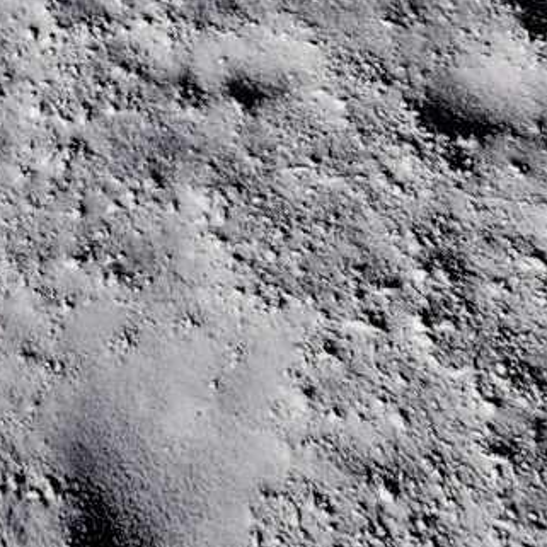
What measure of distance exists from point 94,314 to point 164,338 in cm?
46

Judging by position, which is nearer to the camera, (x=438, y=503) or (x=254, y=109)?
(x=438, y=503)

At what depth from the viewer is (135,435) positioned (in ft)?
9.61

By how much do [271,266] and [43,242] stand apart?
1453 mm

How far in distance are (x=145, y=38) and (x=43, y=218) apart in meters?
1.49

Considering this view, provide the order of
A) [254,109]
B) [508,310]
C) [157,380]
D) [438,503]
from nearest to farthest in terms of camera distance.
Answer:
[438,503] → [508,310] → [157,380] → [254,109]

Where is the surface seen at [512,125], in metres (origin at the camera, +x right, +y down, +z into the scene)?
(1.49, -0.92, 3.33)

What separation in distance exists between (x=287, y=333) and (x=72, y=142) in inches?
80.0

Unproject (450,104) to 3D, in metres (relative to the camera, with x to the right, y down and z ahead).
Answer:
(1.15, -1.07, 3.48)

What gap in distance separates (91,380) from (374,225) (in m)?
1.83

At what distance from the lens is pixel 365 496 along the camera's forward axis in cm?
258

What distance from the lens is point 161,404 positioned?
298 centimetres

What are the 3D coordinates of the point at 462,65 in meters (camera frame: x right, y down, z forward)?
(1.26, -1.36, 3.59)

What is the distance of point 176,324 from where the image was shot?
3.16 meters

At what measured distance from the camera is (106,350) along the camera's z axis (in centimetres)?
317

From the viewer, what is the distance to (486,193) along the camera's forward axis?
3160mm

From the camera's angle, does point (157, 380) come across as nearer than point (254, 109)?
Yes

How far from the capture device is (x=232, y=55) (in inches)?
154

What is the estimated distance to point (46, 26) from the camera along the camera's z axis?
4294 mm

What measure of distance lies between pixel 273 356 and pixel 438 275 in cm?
103

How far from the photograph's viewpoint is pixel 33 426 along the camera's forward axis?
305 centimetres

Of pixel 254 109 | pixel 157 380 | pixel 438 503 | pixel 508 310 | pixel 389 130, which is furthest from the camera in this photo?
pixel 254 109
